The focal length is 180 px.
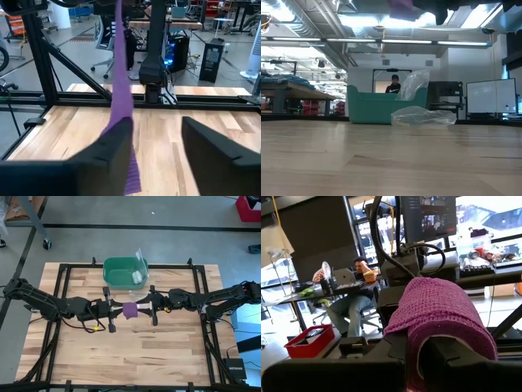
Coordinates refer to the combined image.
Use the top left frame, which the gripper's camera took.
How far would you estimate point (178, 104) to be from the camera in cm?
59.9

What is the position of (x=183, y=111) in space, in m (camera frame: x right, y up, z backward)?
(0.184, -0.047, -0.594)

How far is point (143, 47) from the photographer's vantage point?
3477mm

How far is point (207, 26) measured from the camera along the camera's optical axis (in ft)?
15.987

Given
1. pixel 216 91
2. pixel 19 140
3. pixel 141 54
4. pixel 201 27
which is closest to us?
pixel 19 140

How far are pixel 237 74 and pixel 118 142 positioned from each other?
3.066 meters

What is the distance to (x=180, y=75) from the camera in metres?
2.646

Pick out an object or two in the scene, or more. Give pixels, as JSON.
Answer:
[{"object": "loose purple strip", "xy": [121, 103]}]

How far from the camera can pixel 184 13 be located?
2.186 m

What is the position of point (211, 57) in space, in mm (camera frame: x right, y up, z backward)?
(1091, 544, -2291)

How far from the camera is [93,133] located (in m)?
0.514

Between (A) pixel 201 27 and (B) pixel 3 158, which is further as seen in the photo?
(A) pixel 201 27

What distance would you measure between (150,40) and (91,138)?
33.3 cm

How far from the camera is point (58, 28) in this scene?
5353 mm

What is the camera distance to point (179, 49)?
264.5 cm

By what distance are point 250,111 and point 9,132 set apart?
180.8cm

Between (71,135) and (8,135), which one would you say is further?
(8,135)

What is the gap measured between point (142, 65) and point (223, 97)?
0.337m
